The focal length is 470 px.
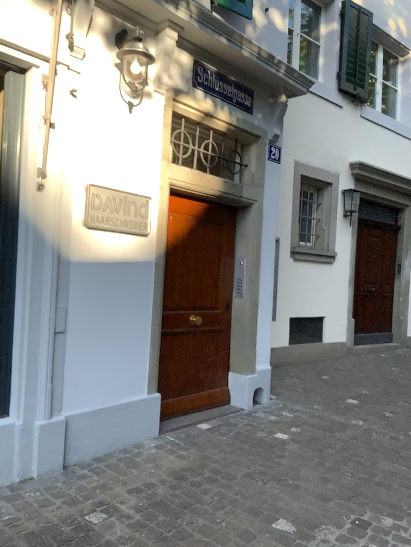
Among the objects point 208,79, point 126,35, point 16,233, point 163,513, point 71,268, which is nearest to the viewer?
point 163,513

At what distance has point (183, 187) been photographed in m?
3.87

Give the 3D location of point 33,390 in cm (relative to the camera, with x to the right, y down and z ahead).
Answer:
(-101, 68, 278)

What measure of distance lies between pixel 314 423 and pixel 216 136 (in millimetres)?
2579

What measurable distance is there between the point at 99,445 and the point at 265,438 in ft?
3.76

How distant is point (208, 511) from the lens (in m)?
2.38

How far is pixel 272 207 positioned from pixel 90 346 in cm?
227

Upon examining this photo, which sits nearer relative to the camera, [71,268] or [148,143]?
[71,268]

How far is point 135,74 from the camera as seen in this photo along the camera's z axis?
3255mm

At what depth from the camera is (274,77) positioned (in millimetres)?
4148

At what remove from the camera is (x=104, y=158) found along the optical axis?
310 centimetres

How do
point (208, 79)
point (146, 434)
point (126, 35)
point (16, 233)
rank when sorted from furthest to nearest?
point (208, 79) > point (146, 434) > point (126, 35) > point (16, 233)

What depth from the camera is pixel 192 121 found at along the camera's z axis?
392 cm

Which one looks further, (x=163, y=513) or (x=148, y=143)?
(x=148, y=143)

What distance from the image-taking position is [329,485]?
8.97 ft

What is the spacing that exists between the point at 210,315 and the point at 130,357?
110 centimetres

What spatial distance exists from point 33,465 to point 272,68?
3.53 metres

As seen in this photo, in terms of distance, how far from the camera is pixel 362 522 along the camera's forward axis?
7.71 ft

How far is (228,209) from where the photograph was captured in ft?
14.3

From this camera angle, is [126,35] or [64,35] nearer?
[64,35]

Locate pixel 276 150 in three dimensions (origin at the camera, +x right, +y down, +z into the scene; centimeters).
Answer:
(69, -120, 456)

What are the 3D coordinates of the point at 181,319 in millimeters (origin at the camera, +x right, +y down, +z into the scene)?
(-202, 393, 4020)

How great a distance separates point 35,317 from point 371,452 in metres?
2.37
